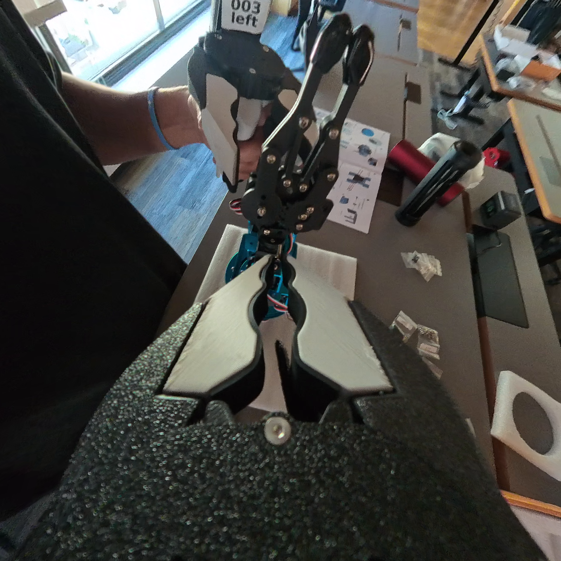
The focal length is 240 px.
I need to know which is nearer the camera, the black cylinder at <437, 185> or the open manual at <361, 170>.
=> The black cylinder, by the look of it.
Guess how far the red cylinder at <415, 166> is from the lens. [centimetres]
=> Close to 60 cm.
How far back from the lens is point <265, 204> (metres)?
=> The depth is 0.14 m.
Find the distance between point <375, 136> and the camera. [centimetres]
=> I'd say 70 cm.
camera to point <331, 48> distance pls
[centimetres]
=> Estimated at 9 cm.
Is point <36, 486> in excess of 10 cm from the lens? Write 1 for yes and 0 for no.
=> 1
